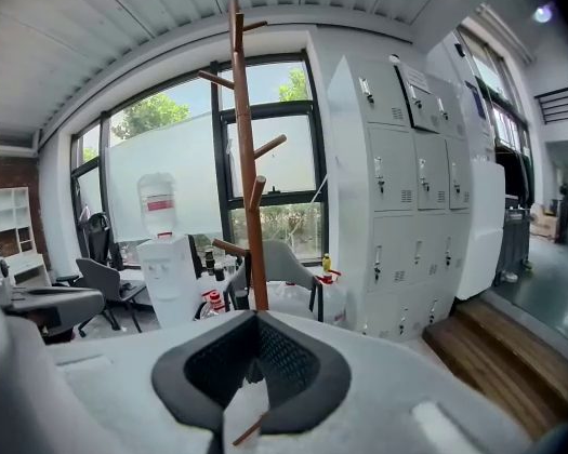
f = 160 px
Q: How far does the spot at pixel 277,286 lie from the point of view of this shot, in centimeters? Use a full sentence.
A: From where the picture was taken, the spot at pixel 277,286 is about 113.9 centimeters away.
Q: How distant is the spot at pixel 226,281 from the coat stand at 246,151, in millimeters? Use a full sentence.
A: Taking depth into account, the coat stand at 246,151 and the spot at pixel 226,281 are 1270 millimeters apart.
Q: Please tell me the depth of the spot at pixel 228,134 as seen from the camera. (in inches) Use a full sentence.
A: The distance between the lens and the spot at pixel 228,134 is 53.1 inches.
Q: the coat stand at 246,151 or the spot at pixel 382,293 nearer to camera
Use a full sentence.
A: Comparing how far the coat stand at 246,151 and the spot at pixel 382,293 are from the camera, the nearer is the coat stand at 246,151.
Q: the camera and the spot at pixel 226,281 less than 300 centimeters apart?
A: yes
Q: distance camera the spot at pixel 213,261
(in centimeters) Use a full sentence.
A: The estimated depth of the spot at pixel 213,261 from the camera is 144.0 centimeters.
